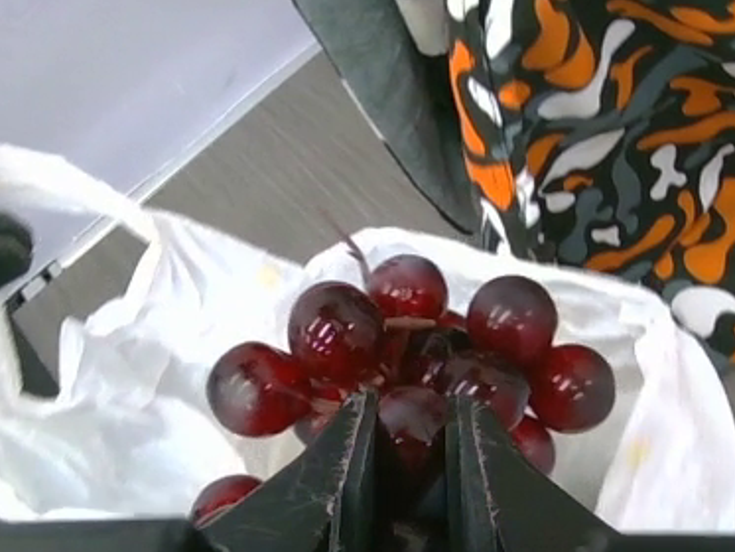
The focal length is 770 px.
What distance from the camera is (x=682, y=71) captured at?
0.337m

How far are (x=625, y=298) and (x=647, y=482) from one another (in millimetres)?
86

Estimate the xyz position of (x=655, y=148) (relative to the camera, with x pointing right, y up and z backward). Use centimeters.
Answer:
(15.1, 6.7, -39.8)

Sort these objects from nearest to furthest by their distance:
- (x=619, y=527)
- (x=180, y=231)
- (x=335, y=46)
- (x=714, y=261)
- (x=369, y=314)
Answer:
(x=369, y=314)
(x=619, y=527)
(x=180, y=231)
(x=335, y=46)
(x=714, y=261)

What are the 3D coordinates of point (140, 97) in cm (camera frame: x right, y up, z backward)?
(-19.8, 15.6, -70.9)

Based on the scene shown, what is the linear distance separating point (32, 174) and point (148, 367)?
0.369 feet

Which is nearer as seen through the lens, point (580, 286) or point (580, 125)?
point (580, 286)

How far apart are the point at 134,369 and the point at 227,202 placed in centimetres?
33.5

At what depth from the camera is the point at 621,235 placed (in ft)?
1.383

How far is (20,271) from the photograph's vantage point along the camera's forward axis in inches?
9.62

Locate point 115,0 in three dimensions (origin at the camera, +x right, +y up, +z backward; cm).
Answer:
(-20.0, 21.8, -64.9)

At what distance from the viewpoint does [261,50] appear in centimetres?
75.4

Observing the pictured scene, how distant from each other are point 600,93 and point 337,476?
0.237 meters

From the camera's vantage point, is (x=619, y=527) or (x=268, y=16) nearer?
(x=619, y=527)

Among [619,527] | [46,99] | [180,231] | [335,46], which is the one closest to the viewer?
[619,527]

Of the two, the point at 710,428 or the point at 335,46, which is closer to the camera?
the point at 710,428

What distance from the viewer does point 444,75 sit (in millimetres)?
463

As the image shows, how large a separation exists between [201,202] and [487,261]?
40.0 centimetres

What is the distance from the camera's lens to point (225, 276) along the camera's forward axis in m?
0.310

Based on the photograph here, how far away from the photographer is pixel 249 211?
646mm

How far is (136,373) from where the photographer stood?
34.2cm

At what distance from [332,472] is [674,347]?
0.198m

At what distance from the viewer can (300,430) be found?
0.520ft
